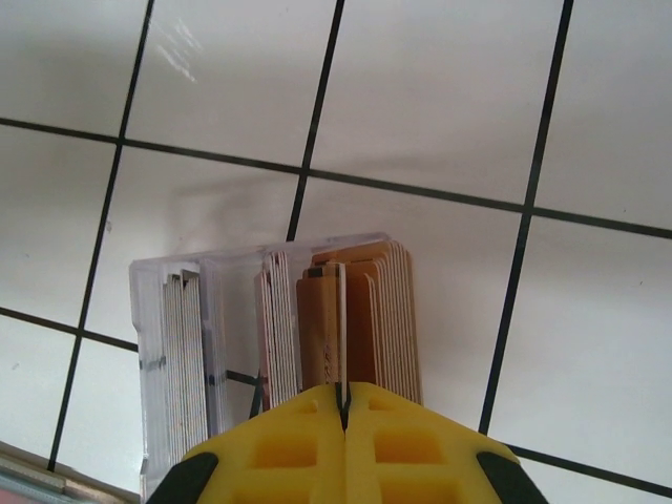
Prompt: How far away does the spot at pixel (312, 459) sit from the point where this was shot? Answer in a sentence.
Response: The spot at pixel (312, 459) sits about 6.7 cm away.

Prompt: How far away does the spot at pixel (418, 183) sit from the point where this was shot? Answer in a sentence.
Response: The spot at pixel (418, 183) sits about 18.4 cm away.

Prompt: How far away does the spot at pixel (287, 145) sit from the point where this was shot? Answer in a sentence.
Response: The spot at pixel (287, 145) sits about 19.5 cm away.

Prompt: How far away does the spot at pixel (287, 432) sit from the point where this was shot? Answer in a sentence.
Response: The spot at pixel (287, 432) sits about 7.1 cm away.

Prompt: How far away does the spot at pixel (533, 392) sit from the point where this was shot? Answer in a sentence.
Response: The spot at pixel (533, 392) sits about 17.1 cm away.

Prompt: How far away does the spot at pixel (225, 371) sit from the point where this was shot? Answer in a sentence.
Response: The spot at pixel (225, 371) sits about 19.2 cm away.

Prompt: please estimate depth for the spot at pixel (439, 161)
Tell me briefly.
Response: Close to 18.3 cm.

Prompt: how far away is the spot at pixel (287, 432) from the spot at pixel (439, 161)
Answer in a sentence.
Response: I'd say 14.4 cm.

